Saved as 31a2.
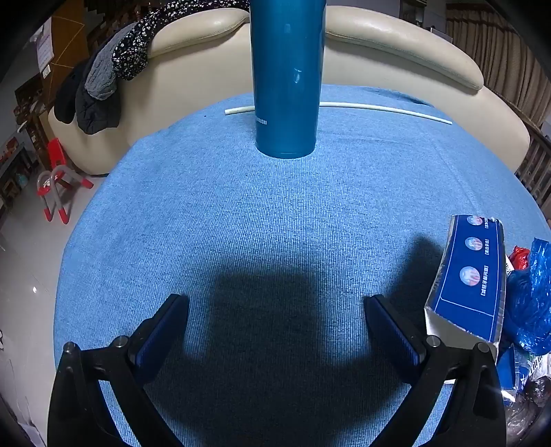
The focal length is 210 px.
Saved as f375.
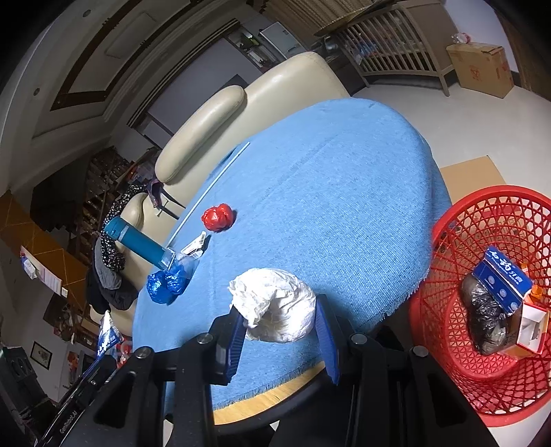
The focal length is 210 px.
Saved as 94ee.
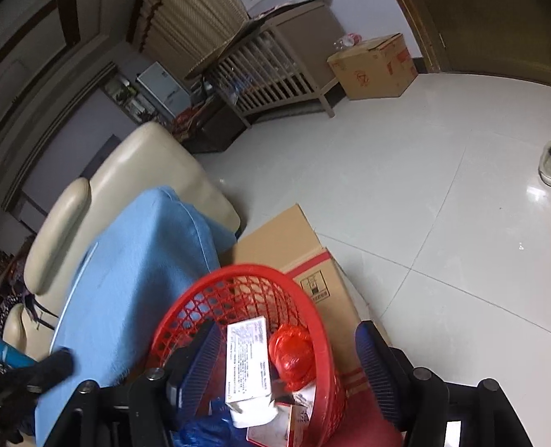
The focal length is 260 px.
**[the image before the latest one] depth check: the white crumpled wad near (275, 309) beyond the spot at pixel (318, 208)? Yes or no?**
No.

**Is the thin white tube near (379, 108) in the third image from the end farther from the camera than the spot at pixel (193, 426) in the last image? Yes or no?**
Yes.

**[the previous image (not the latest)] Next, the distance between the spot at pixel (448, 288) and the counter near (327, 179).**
Approx. 8.8 in.

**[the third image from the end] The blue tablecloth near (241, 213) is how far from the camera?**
Approx. 5.6 in.

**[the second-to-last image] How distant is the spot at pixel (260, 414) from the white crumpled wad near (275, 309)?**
Approx. 4.8 in.

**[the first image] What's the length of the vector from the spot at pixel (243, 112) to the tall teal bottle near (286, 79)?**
Approx. 5.6 in.

